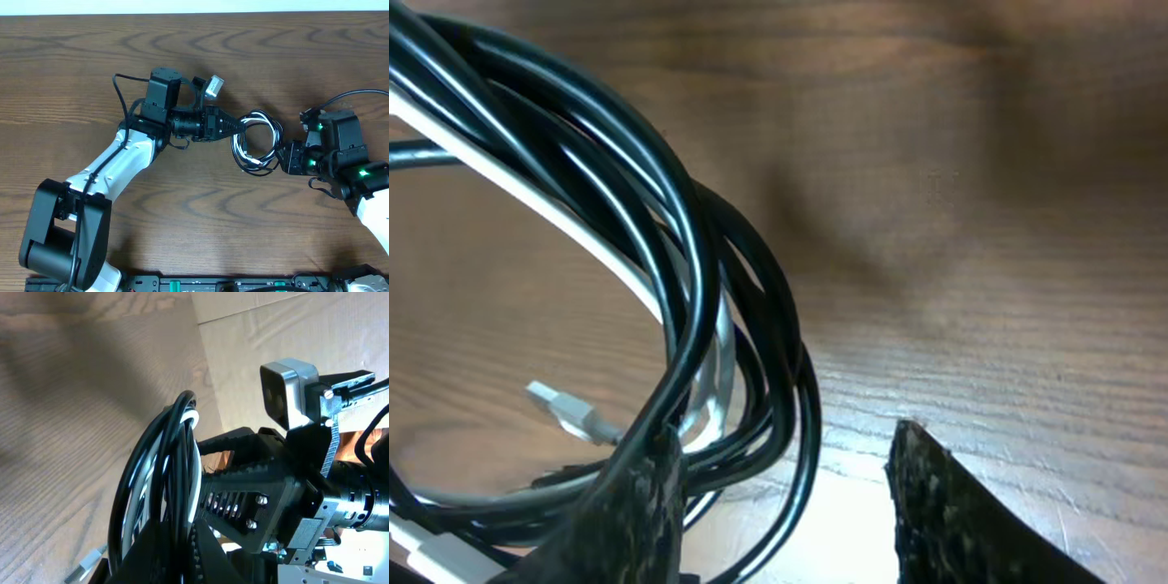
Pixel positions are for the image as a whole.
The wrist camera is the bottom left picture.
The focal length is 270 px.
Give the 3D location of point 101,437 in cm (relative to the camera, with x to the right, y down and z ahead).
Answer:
(-11.6, -0.1, 32.8)

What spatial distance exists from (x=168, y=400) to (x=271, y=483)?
391 mm

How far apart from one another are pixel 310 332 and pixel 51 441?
2.365ft

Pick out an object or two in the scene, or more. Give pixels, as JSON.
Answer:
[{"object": "cables", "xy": [167, 455]}]

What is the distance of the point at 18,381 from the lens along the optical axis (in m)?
0.228

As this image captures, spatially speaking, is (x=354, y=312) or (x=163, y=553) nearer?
(x=163, y=553)

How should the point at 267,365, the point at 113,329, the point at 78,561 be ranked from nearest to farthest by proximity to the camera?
the point at 267,365
the point at 78,561
the point at 113,329

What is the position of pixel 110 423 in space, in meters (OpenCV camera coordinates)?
(-0.111, -0.020, 0.347)

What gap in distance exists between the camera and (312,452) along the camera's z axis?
19.0cm

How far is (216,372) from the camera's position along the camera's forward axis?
854 millimetres

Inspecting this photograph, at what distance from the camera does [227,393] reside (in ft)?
2.883

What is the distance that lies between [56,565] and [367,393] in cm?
28.9

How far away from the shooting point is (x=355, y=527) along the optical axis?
0.708 ft

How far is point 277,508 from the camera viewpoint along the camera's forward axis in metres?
0.172

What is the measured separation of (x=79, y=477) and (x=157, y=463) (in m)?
0.234

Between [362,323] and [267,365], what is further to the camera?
[362,323]

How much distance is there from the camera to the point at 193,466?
8.8cm

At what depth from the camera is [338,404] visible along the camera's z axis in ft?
0.548
